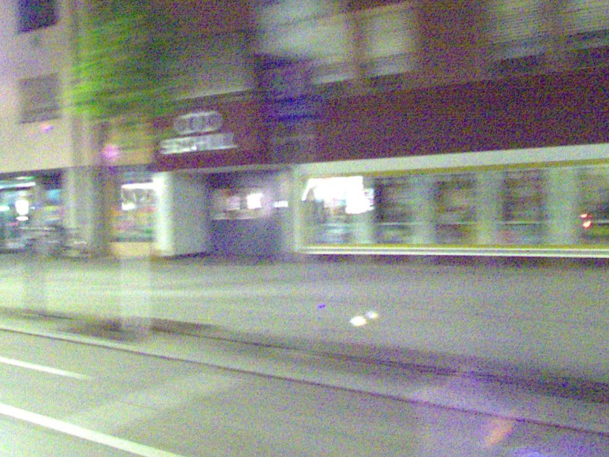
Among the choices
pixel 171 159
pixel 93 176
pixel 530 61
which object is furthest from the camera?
pixel 93 176

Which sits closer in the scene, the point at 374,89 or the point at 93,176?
the point at 374,89

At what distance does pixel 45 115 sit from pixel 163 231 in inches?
228

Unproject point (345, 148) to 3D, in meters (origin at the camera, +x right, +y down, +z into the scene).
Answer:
(0.88, -1.81, 16.45)

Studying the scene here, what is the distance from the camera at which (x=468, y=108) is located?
1533 centimetres

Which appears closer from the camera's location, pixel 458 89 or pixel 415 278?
pixel 415 278

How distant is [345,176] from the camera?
1648 centimetres

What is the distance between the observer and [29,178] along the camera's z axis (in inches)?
814

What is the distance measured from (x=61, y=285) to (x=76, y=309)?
12.5 feet

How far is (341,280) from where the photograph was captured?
14.1 metres

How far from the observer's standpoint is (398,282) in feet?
44.4

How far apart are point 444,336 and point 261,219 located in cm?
1179

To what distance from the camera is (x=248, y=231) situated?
1989 centimetres

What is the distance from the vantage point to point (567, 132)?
14622mm

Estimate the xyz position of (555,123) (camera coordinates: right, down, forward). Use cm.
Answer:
(479, -200, 1467)

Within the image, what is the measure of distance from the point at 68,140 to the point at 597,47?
542 inches

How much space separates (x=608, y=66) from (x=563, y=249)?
346cm

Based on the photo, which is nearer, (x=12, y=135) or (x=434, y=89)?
(x=434, y=89)

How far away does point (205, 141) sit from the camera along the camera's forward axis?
16.8 metres

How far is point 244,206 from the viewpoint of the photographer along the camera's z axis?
19.9m

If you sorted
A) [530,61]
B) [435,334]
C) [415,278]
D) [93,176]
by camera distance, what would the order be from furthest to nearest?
[93,176] → [530,61] → [415,278] → [435,334]

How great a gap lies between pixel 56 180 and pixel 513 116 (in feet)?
45.8

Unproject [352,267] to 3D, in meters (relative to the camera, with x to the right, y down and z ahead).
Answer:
(1.03, 0.86, 16.24)
